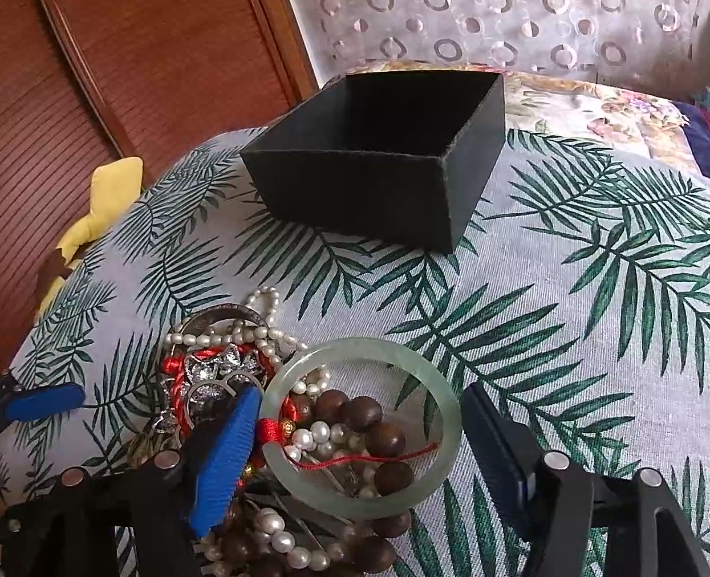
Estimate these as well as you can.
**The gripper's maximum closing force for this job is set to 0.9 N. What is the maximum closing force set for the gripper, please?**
The maximum closing force is set to 0.9 N.

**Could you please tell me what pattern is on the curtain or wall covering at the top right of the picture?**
Circles and rings

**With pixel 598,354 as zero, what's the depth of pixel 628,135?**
Approximately 21.4 inches.

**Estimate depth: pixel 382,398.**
Approximately 5.3 inches.

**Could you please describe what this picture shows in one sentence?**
A gripper with blue pads is positioned around a pale green ring-shaped bangle above a pile of beaded jewelry, with an open black box behind it on a leaf-patterned cloth.

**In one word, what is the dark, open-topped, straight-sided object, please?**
Box

